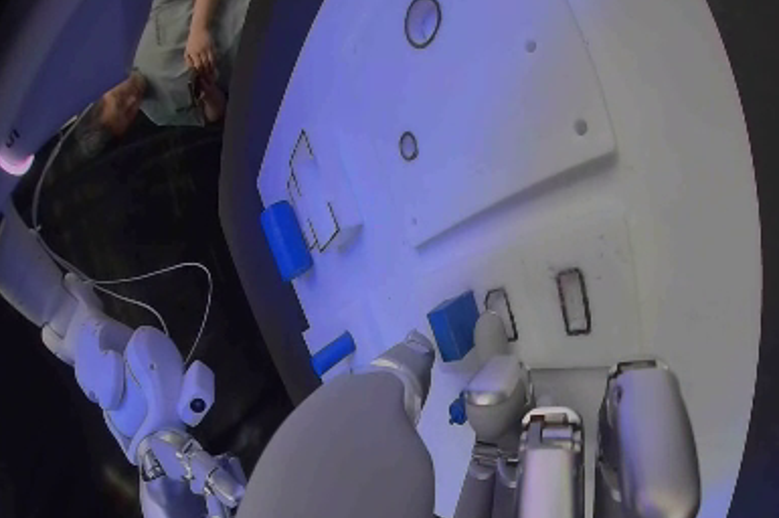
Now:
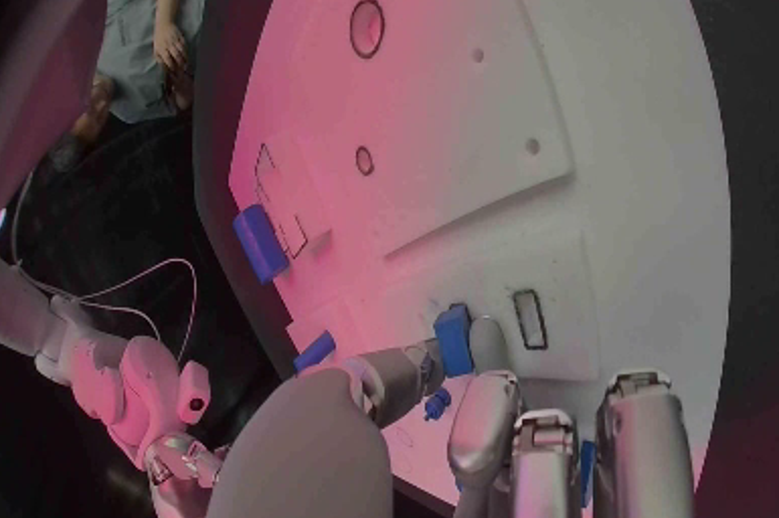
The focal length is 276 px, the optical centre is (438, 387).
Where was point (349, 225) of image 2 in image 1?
[382, 217]
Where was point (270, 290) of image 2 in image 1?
[288, 292]
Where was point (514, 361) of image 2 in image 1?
[553, 348]
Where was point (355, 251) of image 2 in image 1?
[386, 245]
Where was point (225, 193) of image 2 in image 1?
[252, 192]
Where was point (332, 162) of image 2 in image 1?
[372, 152]
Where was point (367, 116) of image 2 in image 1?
[414, 103]
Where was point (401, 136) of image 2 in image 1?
[449, 120]
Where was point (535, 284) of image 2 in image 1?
[580, 262]
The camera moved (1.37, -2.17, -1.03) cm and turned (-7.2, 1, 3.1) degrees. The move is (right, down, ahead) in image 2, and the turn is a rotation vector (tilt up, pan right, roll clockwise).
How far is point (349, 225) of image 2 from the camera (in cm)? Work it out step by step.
Match in image 1: (382, 217)
Lens distortion: too large to triangulate
Depth by eye ≈ 16.0 cm
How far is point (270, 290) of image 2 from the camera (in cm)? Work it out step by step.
Match in image 1: (288, 292)
Lens distortion: too large to triangulate
Depth by eye ≈ 31.0 cm
